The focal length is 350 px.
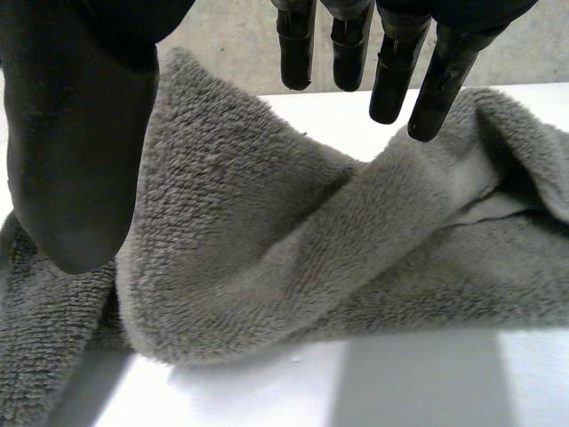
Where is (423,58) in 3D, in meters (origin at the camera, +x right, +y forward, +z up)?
(0.255, 0.624, 0.273)

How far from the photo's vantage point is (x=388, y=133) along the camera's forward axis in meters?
0.498

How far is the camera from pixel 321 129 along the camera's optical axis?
0.538m

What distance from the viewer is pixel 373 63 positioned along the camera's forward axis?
65.6 centimetres

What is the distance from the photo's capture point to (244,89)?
0.771 metres

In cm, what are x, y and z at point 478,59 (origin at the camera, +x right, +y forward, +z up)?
(33.9, 59.6, 26.0)

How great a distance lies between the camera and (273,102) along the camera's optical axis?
704 millimetres

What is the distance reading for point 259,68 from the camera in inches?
29.10

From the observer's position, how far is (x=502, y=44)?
0.575 metres

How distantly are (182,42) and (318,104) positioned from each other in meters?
0.357

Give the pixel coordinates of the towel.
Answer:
[268,249]

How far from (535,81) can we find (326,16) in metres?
0.378

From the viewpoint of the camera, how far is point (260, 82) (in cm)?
75.2

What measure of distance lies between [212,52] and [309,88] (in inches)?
8.99
